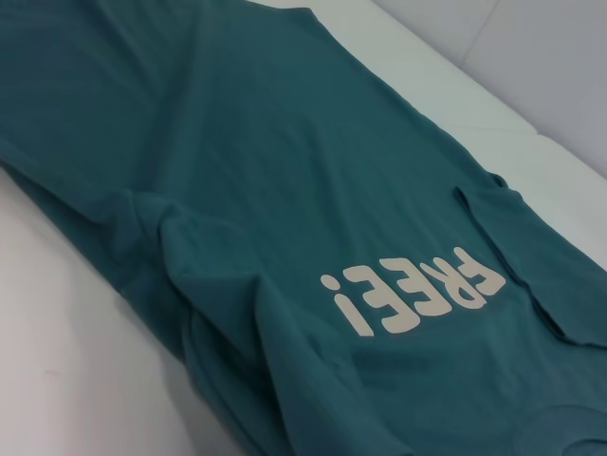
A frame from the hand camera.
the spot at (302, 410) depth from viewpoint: 22.4 cm
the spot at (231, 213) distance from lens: 36.8 cm
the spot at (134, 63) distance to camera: 47.2 cm
